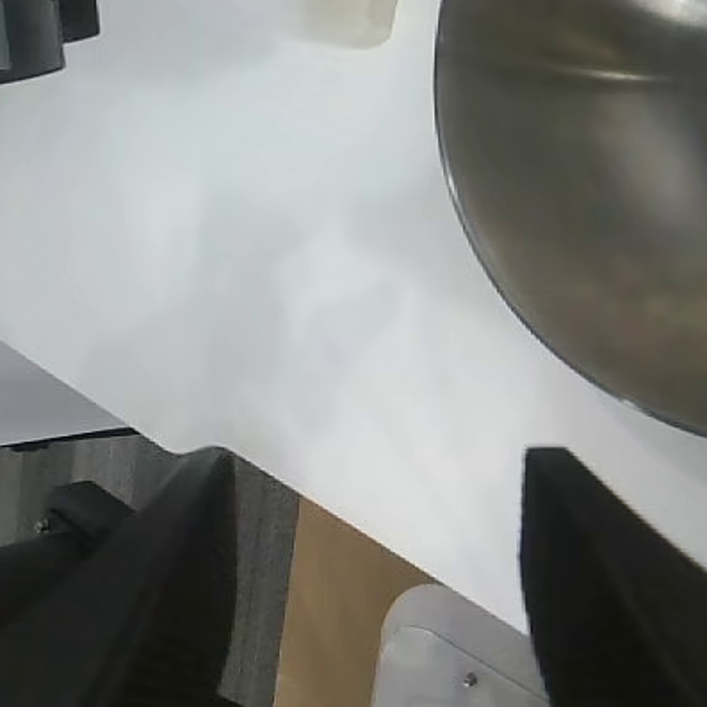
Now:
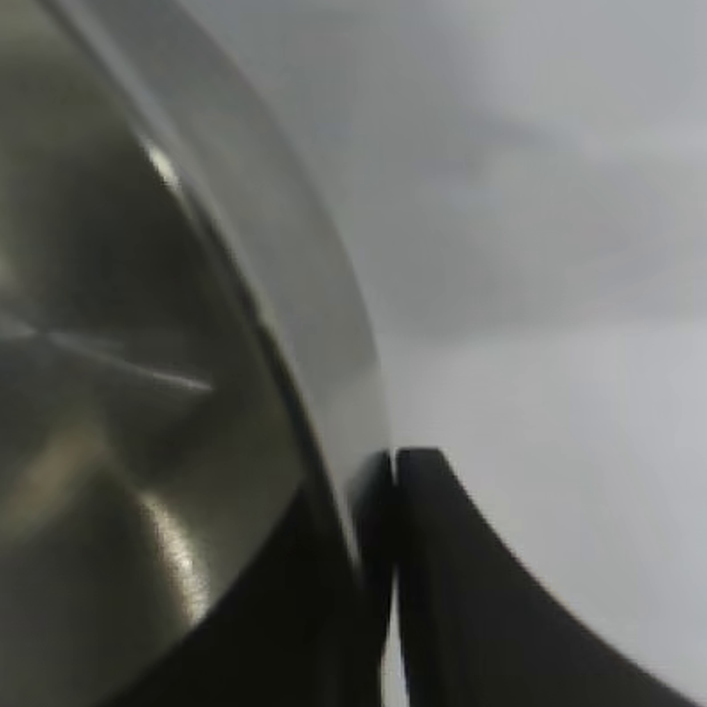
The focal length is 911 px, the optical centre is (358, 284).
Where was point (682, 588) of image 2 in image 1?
out of view
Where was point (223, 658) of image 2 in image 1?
on the gripper
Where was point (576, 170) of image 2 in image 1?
out of view
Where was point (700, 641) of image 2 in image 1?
out of view
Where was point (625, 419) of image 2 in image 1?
out of view
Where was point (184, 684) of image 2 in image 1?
on the gripper
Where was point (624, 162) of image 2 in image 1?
out of view
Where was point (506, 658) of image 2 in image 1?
on the gripper
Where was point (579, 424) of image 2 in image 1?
out of view
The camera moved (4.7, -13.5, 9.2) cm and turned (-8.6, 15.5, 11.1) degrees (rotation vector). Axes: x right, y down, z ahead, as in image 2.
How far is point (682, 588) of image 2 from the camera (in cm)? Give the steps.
Same point in image 1: out of view, so can't triangulate
Depth by eye ≈ 19.5 cm
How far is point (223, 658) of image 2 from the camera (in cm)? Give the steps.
Same point in image 1: it moves with the camera, so can't triangulate
Depth by eye ≈ 7.3 cm
